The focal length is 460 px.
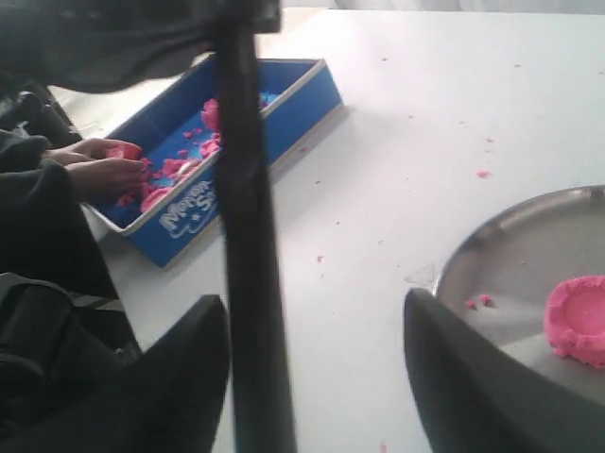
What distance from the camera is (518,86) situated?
2.204 feet

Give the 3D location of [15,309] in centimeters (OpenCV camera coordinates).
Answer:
(-27.1, 9.8, 44.6)

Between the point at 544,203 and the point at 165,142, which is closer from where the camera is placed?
the point at 544,203

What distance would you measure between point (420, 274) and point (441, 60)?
0.473 meters

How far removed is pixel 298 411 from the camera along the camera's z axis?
43.5 cm

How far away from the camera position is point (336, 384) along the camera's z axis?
1.445ft

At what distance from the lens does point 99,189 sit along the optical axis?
81.4 cm

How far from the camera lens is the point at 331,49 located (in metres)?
1.065

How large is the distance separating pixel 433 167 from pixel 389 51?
0.408 m

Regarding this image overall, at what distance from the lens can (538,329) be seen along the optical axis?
0.397 metres

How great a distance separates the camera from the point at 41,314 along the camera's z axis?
45.9 centimetres

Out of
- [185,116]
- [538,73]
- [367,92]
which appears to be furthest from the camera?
[185,116]

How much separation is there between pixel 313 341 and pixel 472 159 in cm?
30.6

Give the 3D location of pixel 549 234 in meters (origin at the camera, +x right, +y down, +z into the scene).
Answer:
(0.243, 0.028, 0.459)

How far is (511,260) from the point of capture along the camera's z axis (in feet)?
1.501

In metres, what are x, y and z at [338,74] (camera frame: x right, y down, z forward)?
(0.077, -0.269, 0.951)

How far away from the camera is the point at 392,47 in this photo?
943 mm

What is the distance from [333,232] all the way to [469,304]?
0.684ft

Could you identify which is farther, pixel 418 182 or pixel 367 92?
pixel 367 92

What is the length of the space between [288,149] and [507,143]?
13.95 inches

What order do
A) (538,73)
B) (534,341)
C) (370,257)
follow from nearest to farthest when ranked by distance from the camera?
(534,341), (370,257), (538,73)

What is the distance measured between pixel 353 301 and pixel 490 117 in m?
0.336

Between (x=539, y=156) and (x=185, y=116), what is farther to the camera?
(x=185, y=116)
